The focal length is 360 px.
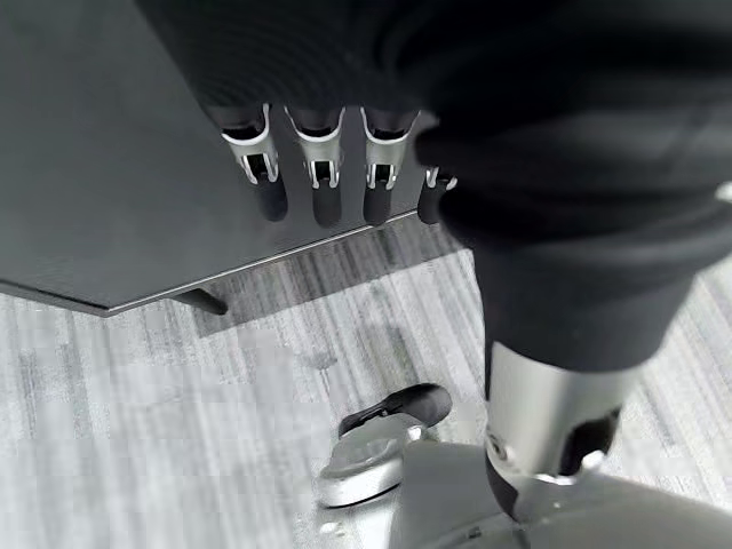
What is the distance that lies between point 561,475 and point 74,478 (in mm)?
758

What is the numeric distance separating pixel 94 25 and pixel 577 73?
0.533 feet

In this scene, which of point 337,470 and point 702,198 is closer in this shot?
point 702,198

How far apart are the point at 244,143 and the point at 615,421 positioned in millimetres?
139

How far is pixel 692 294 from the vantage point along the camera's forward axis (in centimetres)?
66.6

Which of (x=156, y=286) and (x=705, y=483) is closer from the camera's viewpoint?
(x=156, y=286)

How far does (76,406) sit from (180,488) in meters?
0.23

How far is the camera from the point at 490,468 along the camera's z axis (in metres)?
0.11

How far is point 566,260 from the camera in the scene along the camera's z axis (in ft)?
0.20

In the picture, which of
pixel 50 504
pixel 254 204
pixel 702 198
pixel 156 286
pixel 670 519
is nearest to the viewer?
pixel 702 198

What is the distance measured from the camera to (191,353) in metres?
0.62

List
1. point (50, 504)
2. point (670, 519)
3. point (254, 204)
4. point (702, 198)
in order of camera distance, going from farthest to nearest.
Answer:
point (50, 504), point (254, 204), point (670, 519), point (702, 198)

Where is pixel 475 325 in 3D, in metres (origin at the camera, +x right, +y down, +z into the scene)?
(0.181, 0.054, 0.632)

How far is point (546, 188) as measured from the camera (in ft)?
0.18

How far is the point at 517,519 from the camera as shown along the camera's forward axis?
0.416ft

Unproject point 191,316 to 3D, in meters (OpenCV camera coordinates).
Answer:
(-0.319, 0.037, 0.633)

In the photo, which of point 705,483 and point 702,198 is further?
point 705,483

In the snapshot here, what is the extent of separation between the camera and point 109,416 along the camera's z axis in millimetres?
597

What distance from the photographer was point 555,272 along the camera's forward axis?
6.4 centimetres

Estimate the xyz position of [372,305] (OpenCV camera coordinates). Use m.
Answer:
(-0.001, 0.019, 0.638)

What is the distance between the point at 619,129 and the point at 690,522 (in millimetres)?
150

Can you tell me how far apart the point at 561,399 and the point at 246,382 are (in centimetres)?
59.8

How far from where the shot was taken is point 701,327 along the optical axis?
0.65m
